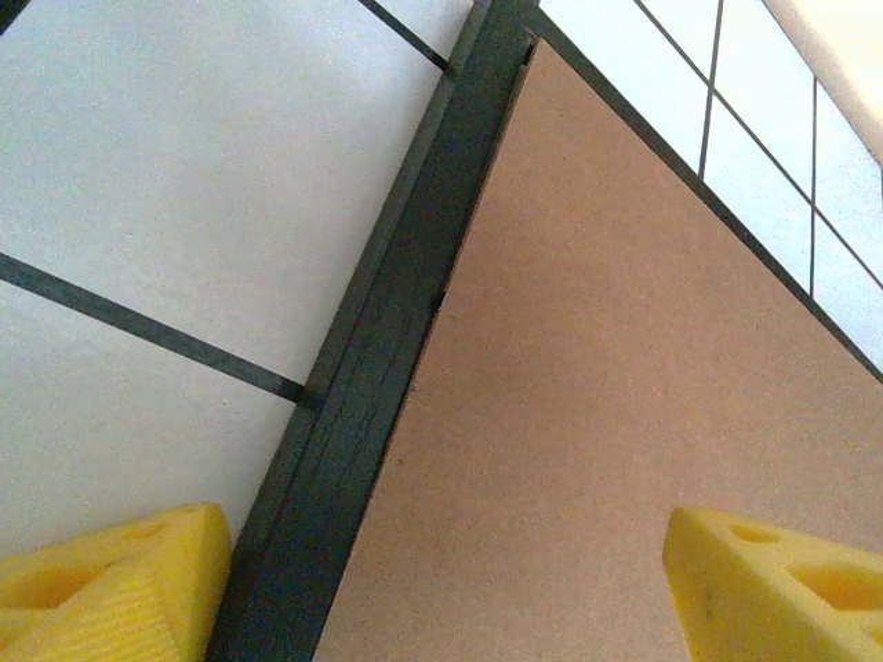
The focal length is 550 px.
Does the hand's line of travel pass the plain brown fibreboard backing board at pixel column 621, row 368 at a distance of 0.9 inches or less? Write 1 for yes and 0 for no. 0
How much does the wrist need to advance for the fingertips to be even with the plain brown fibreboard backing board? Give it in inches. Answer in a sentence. The fingertips would come level with the plain brown fibreboard backing board after a forward move of 3.0 inches.
